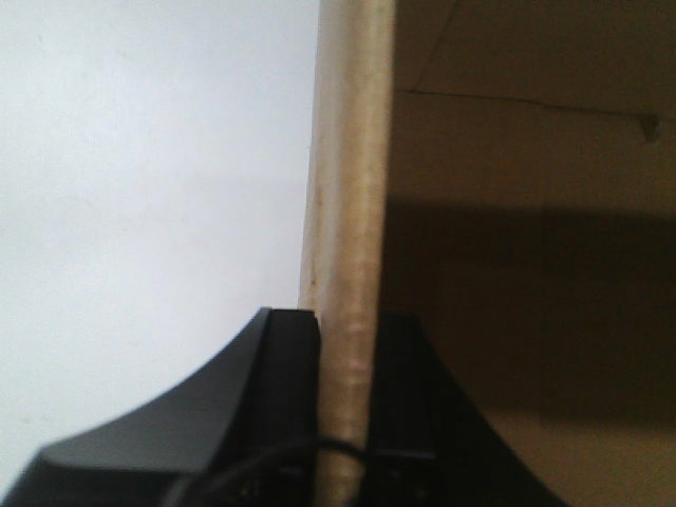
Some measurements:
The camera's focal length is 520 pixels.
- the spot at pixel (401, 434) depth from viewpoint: 77 mm
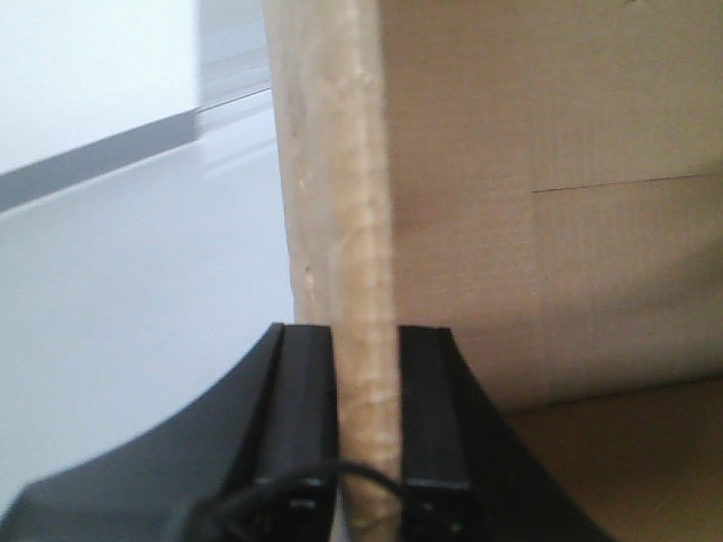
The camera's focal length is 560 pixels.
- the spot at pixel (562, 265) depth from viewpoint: 320 mm
